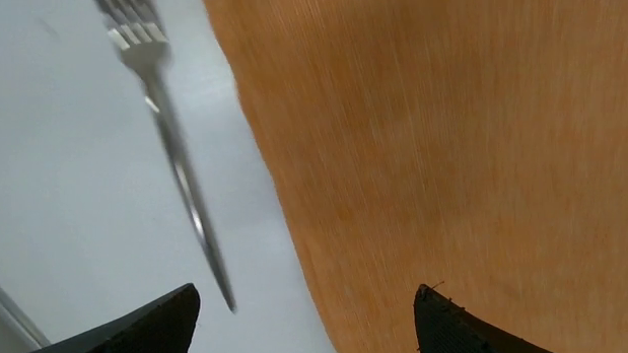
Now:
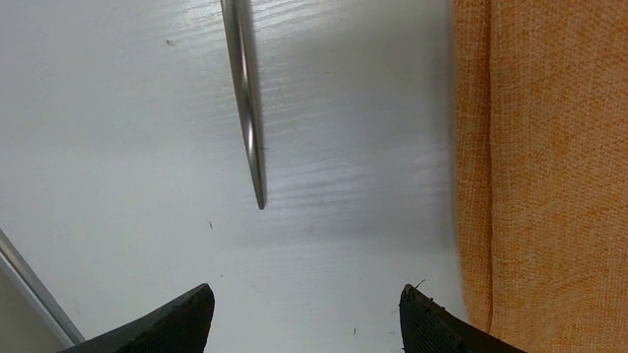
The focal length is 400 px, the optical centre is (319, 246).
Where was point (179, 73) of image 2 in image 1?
[160, 233]
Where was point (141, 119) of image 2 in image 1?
[139, 261]
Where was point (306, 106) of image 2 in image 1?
[247, 242]
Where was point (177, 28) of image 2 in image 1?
[155, 209]
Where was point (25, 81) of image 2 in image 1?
[62, 248]
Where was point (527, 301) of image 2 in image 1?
out of view
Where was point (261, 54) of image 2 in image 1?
[211, 217]
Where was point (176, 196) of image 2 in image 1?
hidden
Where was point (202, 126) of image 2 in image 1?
[180, 261]
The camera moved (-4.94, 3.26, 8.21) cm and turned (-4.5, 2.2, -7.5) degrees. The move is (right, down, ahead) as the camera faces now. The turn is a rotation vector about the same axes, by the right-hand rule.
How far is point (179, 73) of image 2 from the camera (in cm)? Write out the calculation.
Match in image 1: (160, 233)
Lens distortion: small
Corrected for the turn = (160, 233) rotated by (4.5, -2.2, 7.5) degrees = (146, 179)
Disparity in y = 179 − 73 = 106 px
Pixels from centre = 179 − 246 = -67 px
Depth = (focal length × move down − pixels from centre × move ahead) ÷ disparity = (400 × 3.26 − (-67) × 8.21) ÷ 106 = (1304 − (-550.07)) ÷ 106 = 1854.07 ÷ 106 = 17.5 cm
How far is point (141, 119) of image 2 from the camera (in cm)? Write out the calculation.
Match in image 1: (139, 261)
Lens distortion: small
Corrected for the turn = (139, 261) rotated by (4.5, -2.2, 7.5) degrees = (121, 204)
Disparity in y = 204 − 119 = 85 px
Pixels from centre = 204 − 246 = -42 px
Depth = (focal length × move down − pixels from centre × move ahead) ÷ disparity = (400 × 3.26 − (-42) × 8.21) ÷ 85 = (1304 − (-344.82)) ÷ 85 = 1648.82 ÷ 85 = 19.4 cm
